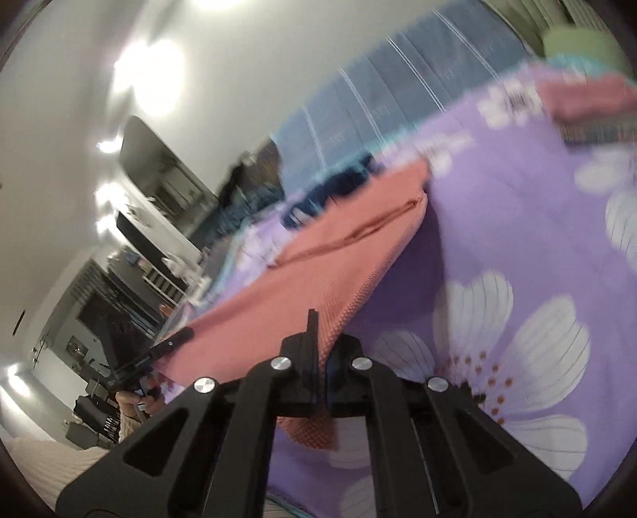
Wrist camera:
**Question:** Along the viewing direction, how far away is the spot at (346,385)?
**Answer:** 7.8 cm or so.

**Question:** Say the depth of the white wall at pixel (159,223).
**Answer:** I'd estimate 302.4 cm.

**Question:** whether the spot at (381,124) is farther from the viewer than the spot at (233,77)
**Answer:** no

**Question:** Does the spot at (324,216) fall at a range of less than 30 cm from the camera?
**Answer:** no

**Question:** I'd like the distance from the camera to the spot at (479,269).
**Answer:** The depth is 21.2 cm.

